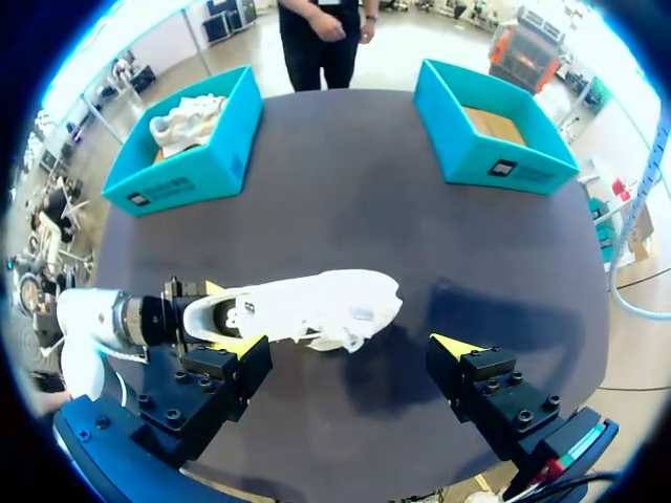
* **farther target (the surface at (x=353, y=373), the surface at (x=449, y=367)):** The surface at (x=353, y=373).
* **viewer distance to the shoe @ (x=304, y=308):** 246 millimetres.
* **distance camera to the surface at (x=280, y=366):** 304 millimetres.
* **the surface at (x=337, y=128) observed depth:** 428 millimetres.
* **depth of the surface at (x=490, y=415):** 47 millimetres.
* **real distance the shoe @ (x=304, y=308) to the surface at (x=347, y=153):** 317 millimetres.
